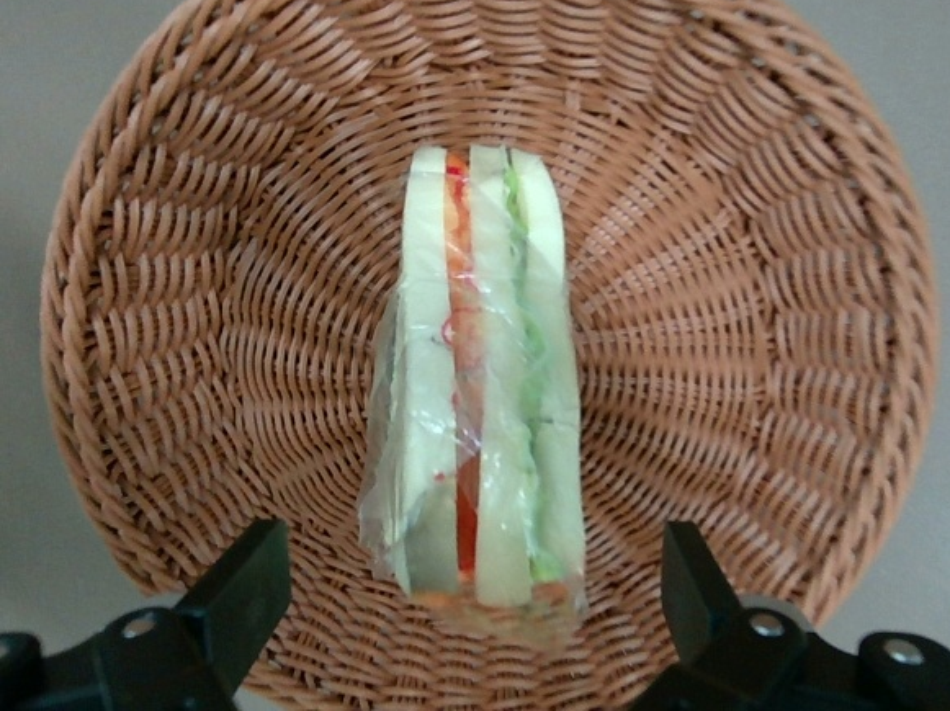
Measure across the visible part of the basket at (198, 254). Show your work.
True size ~ 28.8 cm
Edge pixels: (41, 318), (937, 318)
Size in pixels = 937 - 41 = 896 px
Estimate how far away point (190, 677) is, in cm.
8.7
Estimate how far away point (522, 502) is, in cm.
14.4
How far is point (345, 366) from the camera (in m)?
0.256
